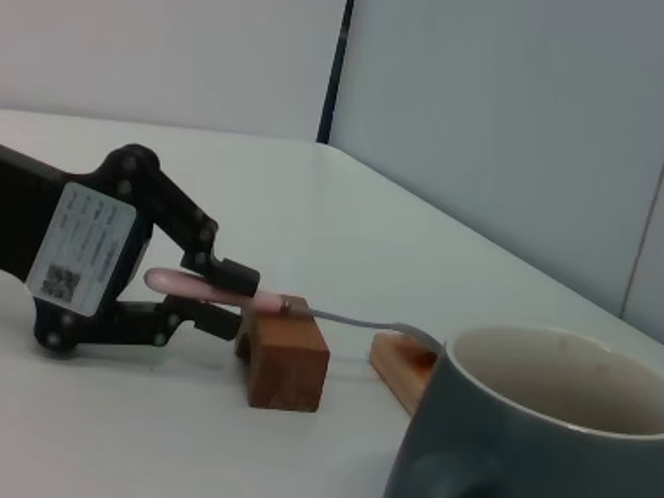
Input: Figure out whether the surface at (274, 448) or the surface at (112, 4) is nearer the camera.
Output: surface at (274, 448)
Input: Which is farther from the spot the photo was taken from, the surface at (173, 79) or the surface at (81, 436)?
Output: surface at (173, 79)
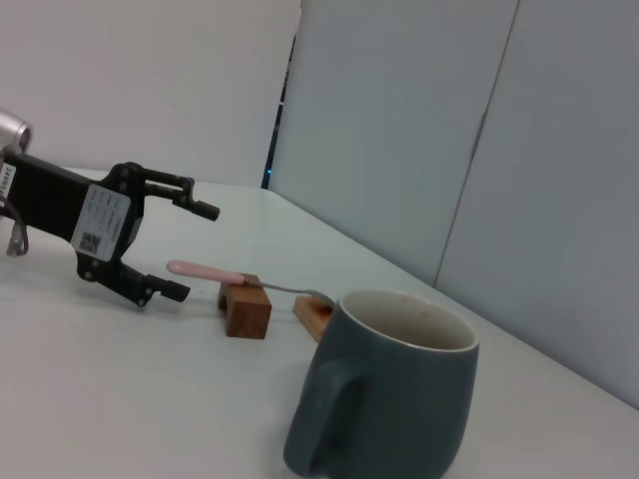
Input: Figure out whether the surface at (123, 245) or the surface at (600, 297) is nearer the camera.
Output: surface at (123, 245)
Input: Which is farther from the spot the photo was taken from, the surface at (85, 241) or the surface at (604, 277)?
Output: surface at (604, 277)
